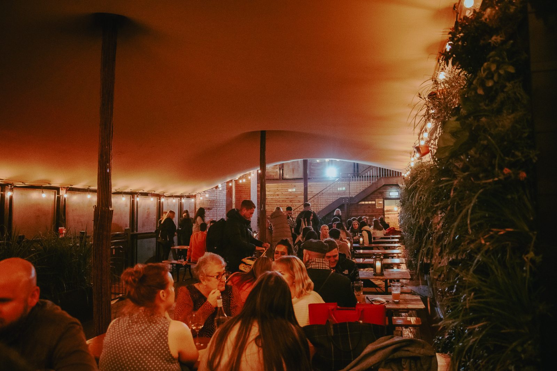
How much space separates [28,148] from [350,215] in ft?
47.5

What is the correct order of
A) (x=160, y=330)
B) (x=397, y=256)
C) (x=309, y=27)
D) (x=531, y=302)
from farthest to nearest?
(x=397, y=256) > (x=309, y=27) > (x=160, y=330) > (x=531, y=302)

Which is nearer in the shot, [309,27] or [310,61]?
[309,27]

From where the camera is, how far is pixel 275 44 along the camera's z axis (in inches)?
166

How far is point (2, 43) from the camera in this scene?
391 centimetres

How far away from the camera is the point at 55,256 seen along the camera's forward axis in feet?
18.0

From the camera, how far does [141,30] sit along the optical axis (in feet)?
13.1

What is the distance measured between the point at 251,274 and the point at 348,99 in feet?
10.3

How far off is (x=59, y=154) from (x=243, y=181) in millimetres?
11793

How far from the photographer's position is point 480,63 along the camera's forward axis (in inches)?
71.9

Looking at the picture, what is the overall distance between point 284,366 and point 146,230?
1168 centimetres

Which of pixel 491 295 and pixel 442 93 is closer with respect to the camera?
pixel 491 295

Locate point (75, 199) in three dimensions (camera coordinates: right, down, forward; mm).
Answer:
(-5147, 366, 10195)

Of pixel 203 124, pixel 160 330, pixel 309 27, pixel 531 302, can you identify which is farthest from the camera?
pixel 203 124

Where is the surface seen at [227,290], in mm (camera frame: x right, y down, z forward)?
(-419, 853, 3281)

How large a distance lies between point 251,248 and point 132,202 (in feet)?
23.1

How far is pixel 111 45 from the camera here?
386 cm

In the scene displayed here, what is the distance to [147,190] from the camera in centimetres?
1219

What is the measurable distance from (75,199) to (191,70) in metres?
6.85

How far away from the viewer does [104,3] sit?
11.4ft

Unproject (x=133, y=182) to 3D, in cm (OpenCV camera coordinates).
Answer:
(-387, -8, 1070)

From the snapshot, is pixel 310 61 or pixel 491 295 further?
pixel 310 61

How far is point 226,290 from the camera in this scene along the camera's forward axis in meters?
3.28
